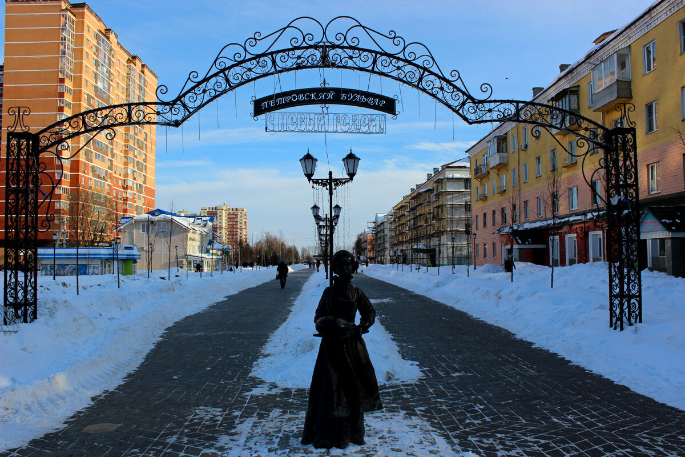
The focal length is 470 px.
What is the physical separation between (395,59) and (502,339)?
240 inches

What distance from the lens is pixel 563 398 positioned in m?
5.70

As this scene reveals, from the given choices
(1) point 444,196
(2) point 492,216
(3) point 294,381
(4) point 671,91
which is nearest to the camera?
(3) point 294,381

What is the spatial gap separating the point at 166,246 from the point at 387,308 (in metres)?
52.2

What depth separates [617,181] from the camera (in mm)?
9156

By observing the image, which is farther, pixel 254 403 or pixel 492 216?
pixel 492 216

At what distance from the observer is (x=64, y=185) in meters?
65.3

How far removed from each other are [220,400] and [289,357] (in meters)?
2.22

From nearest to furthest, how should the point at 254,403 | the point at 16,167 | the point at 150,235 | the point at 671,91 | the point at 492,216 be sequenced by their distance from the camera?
the point at 254,403 → the point at 16,167 → the point at 671,91 → the point at 492,216 → the point at 150,235

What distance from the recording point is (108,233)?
63969 mm

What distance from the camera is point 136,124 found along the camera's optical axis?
28.8 ft

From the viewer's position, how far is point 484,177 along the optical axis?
147 feet

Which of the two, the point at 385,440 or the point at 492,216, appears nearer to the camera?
the point at 385,440

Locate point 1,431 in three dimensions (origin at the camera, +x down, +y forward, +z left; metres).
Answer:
(2.01, 4.68, 3.37)

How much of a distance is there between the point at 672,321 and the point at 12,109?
1246cm

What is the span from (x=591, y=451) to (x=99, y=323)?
940 centimetres

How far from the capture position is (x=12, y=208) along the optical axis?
8.34 meters

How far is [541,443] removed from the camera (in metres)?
4.30

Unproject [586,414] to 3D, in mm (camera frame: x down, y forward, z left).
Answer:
(2004, 5102, -2632)

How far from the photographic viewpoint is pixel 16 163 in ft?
27.3

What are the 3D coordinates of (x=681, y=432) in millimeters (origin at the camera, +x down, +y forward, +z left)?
(1950, 4520, -3243)

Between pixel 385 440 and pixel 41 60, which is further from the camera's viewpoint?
pixel 41 60

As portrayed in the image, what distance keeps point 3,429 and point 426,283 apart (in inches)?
988
